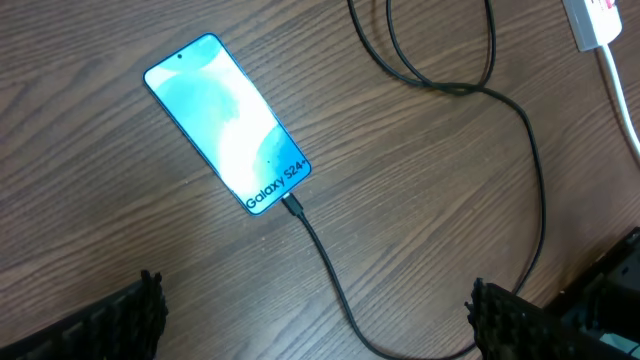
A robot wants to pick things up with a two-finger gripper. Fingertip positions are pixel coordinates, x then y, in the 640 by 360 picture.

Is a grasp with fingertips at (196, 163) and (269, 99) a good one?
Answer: Yes

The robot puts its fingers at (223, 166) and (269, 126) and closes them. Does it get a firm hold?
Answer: No

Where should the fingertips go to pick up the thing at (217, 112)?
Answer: [[203, 171], [281, 114]]

